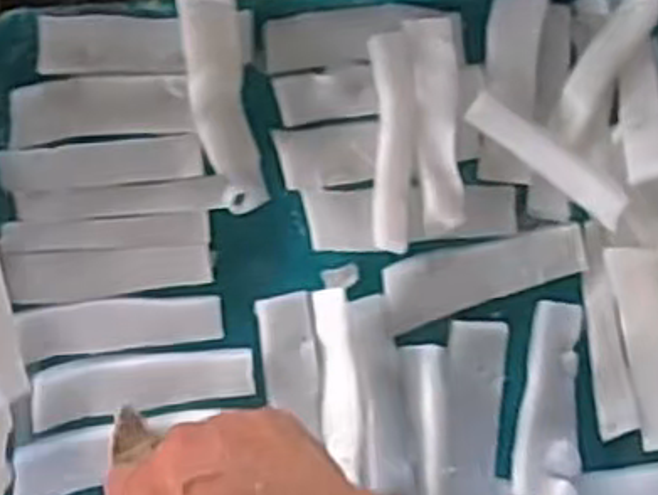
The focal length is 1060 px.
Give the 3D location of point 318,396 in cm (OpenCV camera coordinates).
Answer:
(-0.6, 8.5, 61.3)

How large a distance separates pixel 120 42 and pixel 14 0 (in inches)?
3.11

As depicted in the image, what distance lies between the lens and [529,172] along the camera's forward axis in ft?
2.036

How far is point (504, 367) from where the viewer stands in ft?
2.035

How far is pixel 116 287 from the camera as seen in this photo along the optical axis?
61.1 centimetres

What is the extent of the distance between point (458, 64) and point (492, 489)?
0.796ft

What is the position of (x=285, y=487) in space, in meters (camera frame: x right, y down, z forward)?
(-0.019, 0.100, 0.452)

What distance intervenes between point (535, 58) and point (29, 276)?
1.049ft

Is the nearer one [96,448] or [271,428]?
[271,428]

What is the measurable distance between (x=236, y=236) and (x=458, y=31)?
179 millimetres

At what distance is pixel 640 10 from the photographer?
607 mm

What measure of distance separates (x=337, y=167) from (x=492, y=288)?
4.49 inches

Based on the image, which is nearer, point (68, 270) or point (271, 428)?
point (271, 428)

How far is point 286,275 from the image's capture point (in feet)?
2.039

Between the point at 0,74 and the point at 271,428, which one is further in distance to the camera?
the point at 0,74

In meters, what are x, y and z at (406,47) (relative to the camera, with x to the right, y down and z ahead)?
(0.045, -0.117, 0.614)

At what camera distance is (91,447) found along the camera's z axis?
0.602 meters

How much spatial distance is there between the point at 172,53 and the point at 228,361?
181 mm

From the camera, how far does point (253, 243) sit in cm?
61.8

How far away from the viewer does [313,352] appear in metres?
0.615

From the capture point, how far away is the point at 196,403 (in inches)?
23.90
